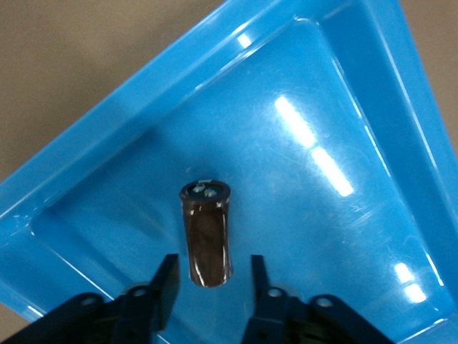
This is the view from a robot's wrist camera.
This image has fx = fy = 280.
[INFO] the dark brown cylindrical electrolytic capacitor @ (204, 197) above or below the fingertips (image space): above
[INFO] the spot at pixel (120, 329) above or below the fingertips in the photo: below
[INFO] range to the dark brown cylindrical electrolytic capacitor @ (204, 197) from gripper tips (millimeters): 53
